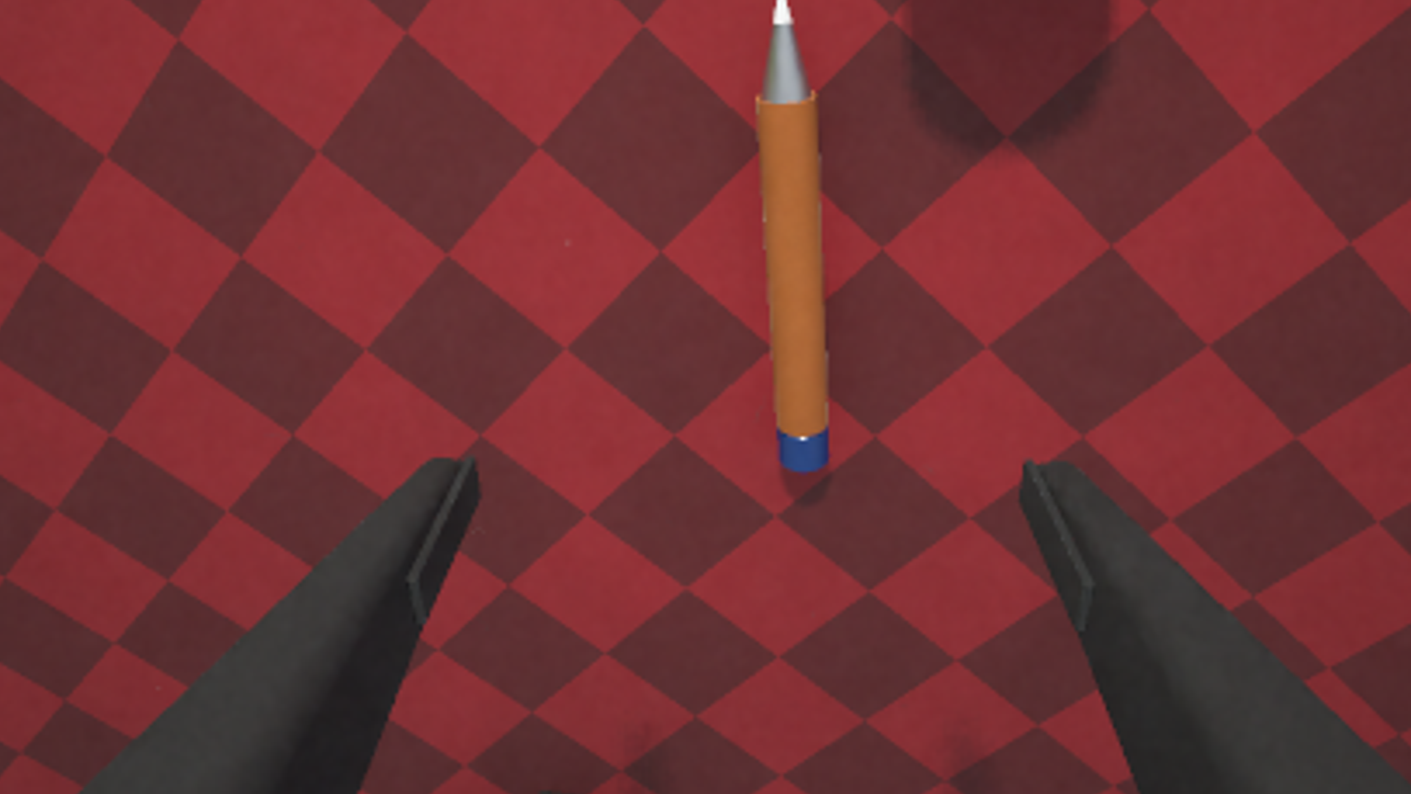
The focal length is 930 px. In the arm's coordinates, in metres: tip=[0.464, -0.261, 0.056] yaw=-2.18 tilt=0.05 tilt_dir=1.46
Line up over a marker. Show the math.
Marker: at (792, 247)
Going straight down, the gripper lands at: (765, 231)
Offset right in the image ≈ 0.007 m
Offset up in the image ≈ 0.002 m
Image right, in the arm's axes = (cos(yaw), sin(yaw)) = (cos(-2.18), sin(-2.18)) = (-0.572, -0.820)
Image up, in the arm's axes = (-sin(yaw), cos(yaw)) = (0.820, -0.572)
Move = offset right · image right + offset up · image up = 0.007 · (-0.572, -0.820) + 0.002 · (0.820, -0.572) = (-0.002, -0.007) m
Target = tip + move = (0.464, -0.261) + (-0.002, -0.007) = (0.462, -0.268) m
Distance to move = √((-0.002)² + (-0.007)²) = 0.007 m
Already lined up (within 0.02 m)? 0.007 < 0.02, so yes
